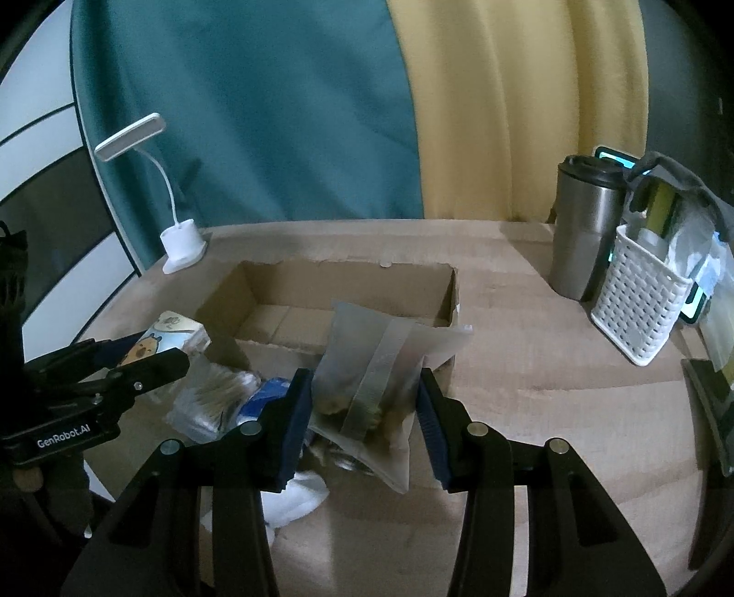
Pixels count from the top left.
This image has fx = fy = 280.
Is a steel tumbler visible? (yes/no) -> yes
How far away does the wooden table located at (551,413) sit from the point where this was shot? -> That's 189 mm.
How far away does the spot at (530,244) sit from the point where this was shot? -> I'd estimate 387 mm.
